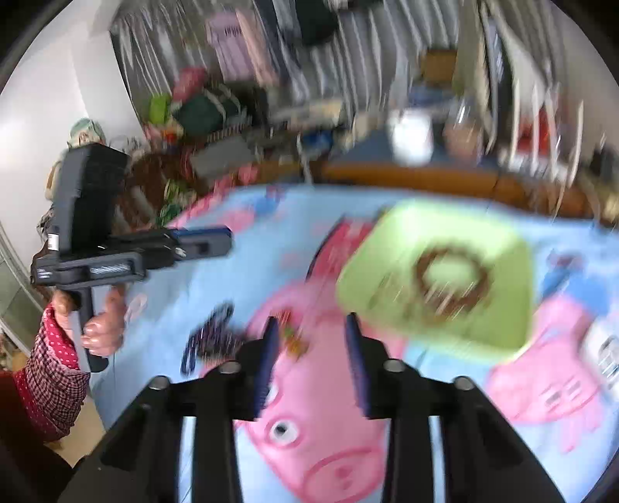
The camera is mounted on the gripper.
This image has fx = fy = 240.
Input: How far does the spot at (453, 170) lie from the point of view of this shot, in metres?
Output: approx. 0.352 m
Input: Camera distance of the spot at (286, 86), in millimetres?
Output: approx. 1641 mm
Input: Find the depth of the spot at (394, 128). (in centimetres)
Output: approx. 36.8 cm
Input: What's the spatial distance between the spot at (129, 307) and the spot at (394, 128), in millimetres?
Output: approx. 620 mm
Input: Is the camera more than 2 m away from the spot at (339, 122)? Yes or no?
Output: no
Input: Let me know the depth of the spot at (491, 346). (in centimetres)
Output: approx. 15.3 cm
